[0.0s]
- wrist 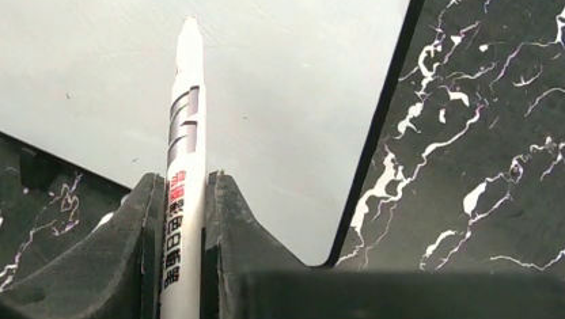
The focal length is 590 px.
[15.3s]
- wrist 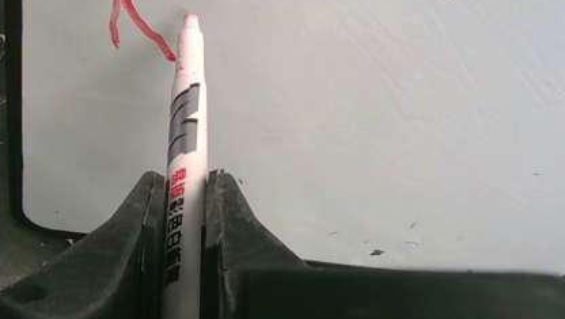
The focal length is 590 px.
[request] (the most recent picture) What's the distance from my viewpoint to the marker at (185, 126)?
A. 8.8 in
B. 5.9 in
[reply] B. 5.9 in
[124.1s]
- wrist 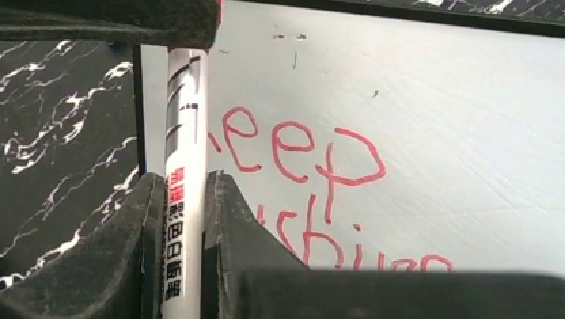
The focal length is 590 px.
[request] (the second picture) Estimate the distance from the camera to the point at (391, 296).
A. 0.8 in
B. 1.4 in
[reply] B. 1.4 in
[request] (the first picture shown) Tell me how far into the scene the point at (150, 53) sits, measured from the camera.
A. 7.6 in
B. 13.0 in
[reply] B. 13.0 in
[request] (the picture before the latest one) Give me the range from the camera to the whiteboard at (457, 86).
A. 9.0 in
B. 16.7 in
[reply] A. 9.0 in
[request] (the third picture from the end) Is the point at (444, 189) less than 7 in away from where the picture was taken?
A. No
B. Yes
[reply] A. No
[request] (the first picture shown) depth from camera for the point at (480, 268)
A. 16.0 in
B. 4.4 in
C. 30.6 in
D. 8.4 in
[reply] A. 16.0 in
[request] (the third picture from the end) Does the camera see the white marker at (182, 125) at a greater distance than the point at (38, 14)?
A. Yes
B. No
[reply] B. No
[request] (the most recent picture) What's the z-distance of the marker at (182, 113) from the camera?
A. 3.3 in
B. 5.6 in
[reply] B. 5.6 in
